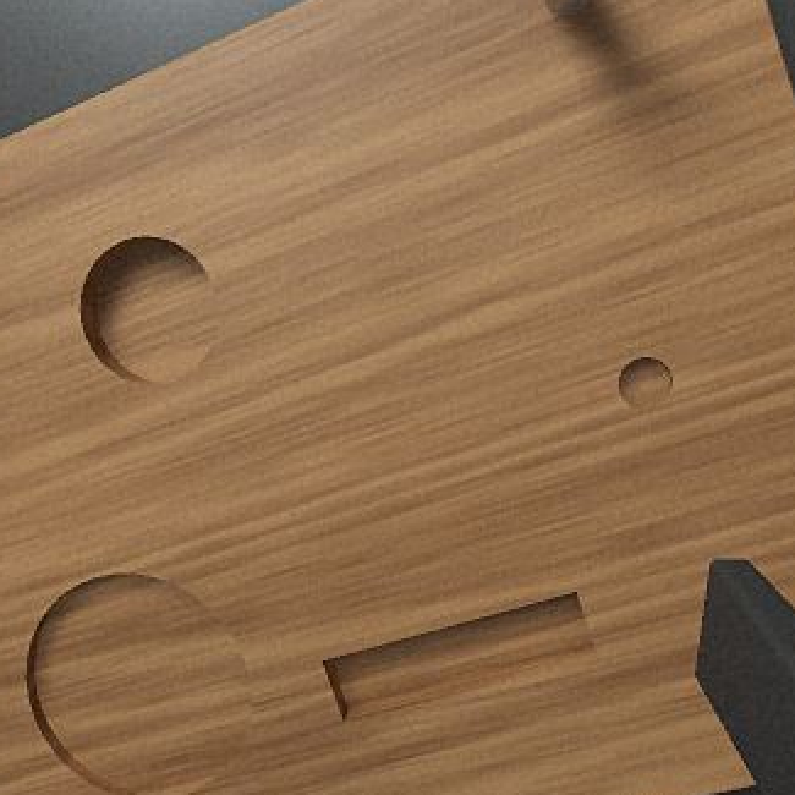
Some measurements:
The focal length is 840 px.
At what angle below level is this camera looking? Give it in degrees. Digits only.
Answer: 80
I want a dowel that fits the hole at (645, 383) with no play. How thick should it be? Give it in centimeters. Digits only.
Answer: 0.9
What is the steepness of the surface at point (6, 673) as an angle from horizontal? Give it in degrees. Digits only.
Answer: 0
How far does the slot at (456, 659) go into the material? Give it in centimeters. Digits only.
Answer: 0.5
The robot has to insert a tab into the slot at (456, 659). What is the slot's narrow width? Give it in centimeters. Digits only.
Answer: 1.4
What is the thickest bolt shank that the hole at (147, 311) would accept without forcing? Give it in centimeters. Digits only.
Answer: 2.9
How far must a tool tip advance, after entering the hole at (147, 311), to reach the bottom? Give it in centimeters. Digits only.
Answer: 0.7
